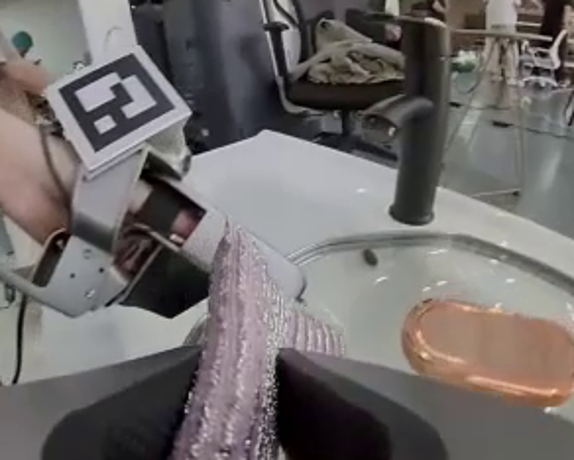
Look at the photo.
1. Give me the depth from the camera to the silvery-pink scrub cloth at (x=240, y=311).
around 96 mm
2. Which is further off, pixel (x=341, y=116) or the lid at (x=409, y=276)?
pixel (x=341, y=116)
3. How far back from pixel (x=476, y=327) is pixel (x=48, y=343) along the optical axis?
around 76 mm
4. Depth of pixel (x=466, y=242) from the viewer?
around 246 mm
